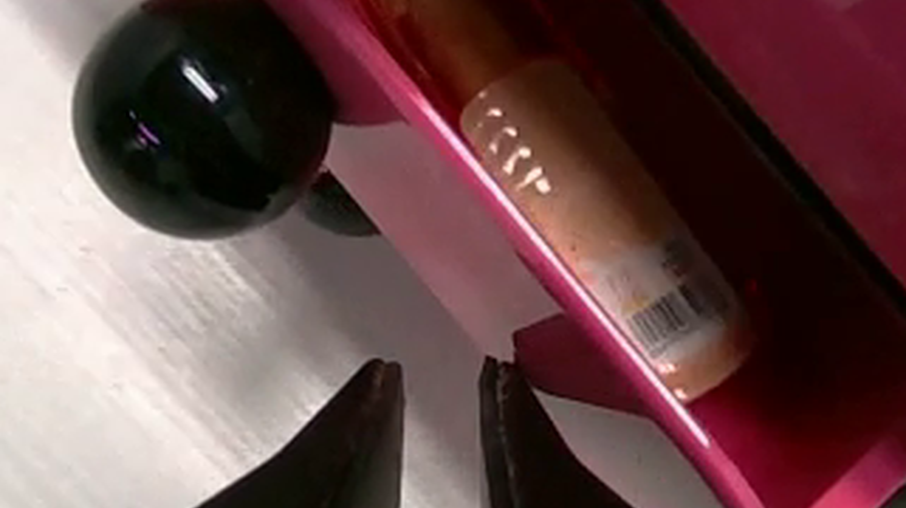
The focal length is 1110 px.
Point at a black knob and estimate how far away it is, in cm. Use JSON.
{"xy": [198, 103], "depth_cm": 12.6}
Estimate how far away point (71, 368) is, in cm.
21.5
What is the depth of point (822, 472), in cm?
11.7
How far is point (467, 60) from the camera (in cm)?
12.7
